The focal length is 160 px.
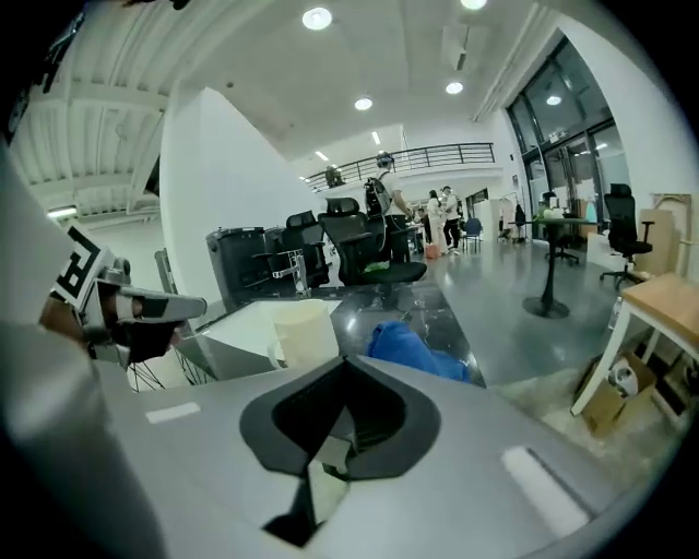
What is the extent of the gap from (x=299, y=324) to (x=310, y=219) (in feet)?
5.471

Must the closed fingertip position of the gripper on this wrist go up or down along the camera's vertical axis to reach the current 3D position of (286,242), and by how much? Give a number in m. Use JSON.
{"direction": "up", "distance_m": 0.463}

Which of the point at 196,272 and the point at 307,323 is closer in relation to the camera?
the point at 307,323

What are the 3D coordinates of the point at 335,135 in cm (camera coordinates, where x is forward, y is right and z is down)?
(489.5, -47.2, -515.2)

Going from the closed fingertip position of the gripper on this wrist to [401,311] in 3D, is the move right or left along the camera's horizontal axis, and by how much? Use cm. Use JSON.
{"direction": "right", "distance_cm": 12.8}

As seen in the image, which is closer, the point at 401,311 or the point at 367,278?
the point at 401,311

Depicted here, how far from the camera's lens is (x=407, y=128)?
4516mm

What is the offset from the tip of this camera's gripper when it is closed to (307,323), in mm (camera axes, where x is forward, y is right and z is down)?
(97, -46, 6)

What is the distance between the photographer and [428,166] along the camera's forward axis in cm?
456.0

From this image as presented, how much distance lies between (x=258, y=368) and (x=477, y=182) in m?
6.776

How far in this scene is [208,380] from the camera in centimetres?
21.1

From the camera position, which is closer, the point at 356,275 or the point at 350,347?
the point at 350,347

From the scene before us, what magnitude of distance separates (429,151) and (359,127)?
8.468 ft

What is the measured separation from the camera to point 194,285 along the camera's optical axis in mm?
866

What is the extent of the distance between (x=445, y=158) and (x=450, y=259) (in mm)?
3966

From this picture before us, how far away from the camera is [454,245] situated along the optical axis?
3.919m

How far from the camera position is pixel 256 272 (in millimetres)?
1492

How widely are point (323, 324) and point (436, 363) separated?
15.3 centimetres

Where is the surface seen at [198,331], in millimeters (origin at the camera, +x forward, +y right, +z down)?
(412, -490, 175)

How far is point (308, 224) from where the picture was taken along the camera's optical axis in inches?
67.12

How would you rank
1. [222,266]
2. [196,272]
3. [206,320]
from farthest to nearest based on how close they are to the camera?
[222,266] → [196,272] → [206,320]

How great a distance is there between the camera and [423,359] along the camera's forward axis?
165 mm

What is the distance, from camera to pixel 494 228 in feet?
13.154

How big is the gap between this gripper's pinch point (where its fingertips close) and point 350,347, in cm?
18.4

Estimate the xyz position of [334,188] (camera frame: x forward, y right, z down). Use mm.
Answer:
(5754, -531, -3368)

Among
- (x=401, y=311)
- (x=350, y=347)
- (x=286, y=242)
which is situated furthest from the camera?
(x=286, y=242)

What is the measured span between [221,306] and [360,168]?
6.616 metres
